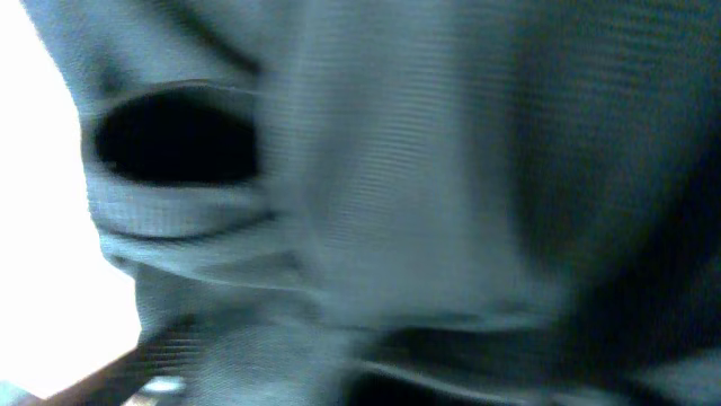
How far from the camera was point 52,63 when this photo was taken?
4.97 inches

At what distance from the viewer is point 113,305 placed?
0.20 meters

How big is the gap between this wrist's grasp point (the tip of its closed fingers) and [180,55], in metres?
0.09

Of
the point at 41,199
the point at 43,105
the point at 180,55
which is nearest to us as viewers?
the point at 180,55

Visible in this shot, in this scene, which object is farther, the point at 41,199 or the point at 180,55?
the point at 41,199

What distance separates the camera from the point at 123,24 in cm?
10.8

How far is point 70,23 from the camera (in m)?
0.12

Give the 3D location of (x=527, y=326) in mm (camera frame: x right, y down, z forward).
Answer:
(40, 30, 88)

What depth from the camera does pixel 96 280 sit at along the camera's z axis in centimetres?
19.2

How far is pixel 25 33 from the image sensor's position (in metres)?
0.12

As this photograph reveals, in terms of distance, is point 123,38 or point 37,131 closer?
point 123,38

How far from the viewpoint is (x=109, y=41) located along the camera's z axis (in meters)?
0.11

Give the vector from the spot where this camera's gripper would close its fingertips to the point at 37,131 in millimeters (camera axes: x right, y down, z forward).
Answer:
(-130, -63, 51)

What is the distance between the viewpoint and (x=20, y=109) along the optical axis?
144mm

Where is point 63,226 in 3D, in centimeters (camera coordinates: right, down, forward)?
(-14.5, 1.1, 17.6)

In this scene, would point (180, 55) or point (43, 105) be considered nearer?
point (180, 55)

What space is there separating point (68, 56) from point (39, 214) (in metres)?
0.10

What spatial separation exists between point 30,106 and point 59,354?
208mm

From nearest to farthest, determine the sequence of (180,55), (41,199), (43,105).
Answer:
(180,55) → (43,105) → (41,199)

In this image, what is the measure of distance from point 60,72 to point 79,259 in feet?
0.34

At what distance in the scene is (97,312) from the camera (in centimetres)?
21.0

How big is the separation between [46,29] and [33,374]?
1.040 feet

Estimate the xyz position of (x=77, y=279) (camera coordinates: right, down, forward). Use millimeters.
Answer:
(-156, 41, 198)

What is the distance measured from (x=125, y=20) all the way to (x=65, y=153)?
0.241ft

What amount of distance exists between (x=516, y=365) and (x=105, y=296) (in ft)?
0.68
